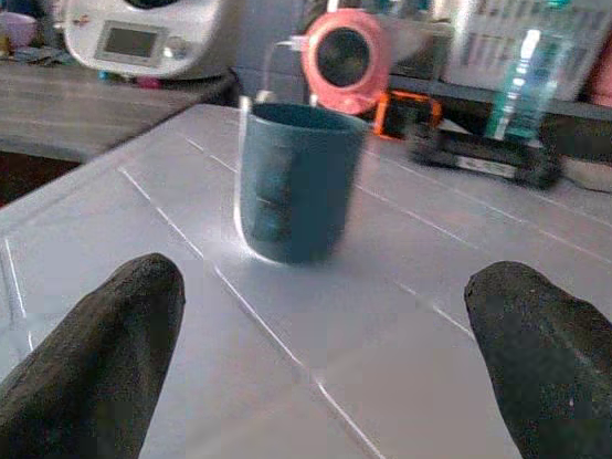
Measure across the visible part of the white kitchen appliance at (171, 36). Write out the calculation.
Actual size ≈ 30.9 cm
Edge pixels: (65, 36), (236, 36)
Size in pixels = 236 - 65 = 171 px
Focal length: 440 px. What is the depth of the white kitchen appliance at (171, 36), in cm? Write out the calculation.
Distance = focal length * actual size / size in pixels = 440 * 30.9 / 171 = 79.5 cm
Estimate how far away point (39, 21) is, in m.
0.965
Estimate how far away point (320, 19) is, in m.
0.636
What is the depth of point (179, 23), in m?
0.760
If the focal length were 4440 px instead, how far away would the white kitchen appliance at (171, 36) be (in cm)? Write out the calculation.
Distance = focal length * actual size / size in pixels = 4440 * 30.9 / 171 = 802.3 cm
